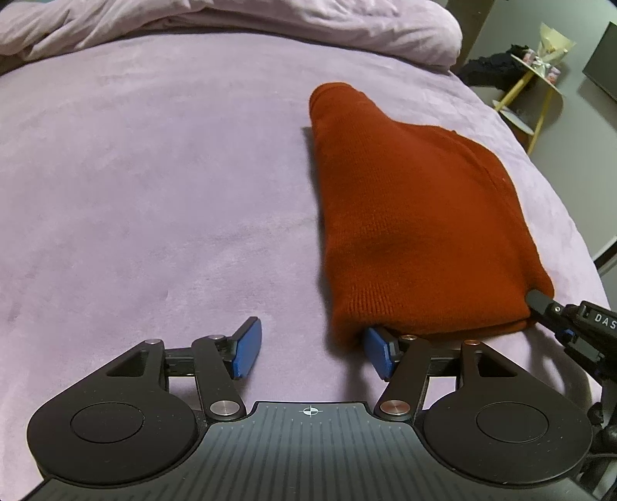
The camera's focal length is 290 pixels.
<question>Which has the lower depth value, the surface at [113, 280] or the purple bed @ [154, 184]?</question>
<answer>The surface at [113, 280].</answer>
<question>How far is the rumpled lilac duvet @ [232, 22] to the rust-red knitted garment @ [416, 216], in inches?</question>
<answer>26.7 in.</answer>
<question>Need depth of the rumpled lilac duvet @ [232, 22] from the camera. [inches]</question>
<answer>19.9 in.</answer>
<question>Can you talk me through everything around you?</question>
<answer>My black gripper with blue fingertips is over a pale lilac bed, and a folded rust-coloured cloth item lies just beyond it. More lilac bedding is bunched along the far side. In the top right corner, there is a small stand with yellow legs holding a few things near a pale wall.</answer>
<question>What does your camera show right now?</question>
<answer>It shows my gripper reaching over a lilac bed towards a folded rust-coloured piece of fabric.</answer>
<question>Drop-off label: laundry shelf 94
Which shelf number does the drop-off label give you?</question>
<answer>Shelf 94</answer>
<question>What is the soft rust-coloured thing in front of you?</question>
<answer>It is a folded piece of fabric that looks like a knitted garment.</answer>
